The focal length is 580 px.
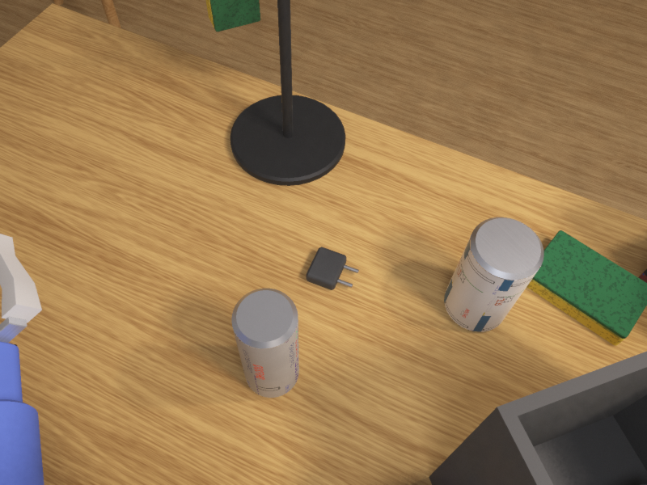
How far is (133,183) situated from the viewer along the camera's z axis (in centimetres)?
69.5

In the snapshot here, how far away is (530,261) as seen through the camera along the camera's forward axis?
51.1cm

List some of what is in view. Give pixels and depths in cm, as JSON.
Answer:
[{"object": "sponge", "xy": [589, 288], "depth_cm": 60.9}, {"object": "can", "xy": [268, 341], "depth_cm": 45.2}, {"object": "plug", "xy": [328, 269], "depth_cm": 62.2}]

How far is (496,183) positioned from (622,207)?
0.944 meters

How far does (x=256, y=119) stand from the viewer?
2.416 ft

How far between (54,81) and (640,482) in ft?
2.688

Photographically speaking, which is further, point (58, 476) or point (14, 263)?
point (58, 476)

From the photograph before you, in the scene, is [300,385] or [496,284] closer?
[496,284]

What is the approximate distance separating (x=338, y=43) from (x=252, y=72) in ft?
0.940

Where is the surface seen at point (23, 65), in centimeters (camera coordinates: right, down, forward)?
(-41.0, -24.1, 79.5)

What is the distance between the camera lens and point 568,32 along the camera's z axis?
6.027 ft

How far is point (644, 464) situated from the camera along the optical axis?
53.6cm

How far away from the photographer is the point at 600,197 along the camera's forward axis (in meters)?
1.494

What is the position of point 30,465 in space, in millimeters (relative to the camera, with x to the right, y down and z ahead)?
(-179, 136, 355)

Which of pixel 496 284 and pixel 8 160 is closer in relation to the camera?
pixel 496 284

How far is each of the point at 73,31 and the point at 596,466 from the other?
33.35 inches

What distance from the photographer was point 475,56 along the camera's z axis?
5.793ft

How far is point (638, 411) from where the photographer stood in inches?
20.59
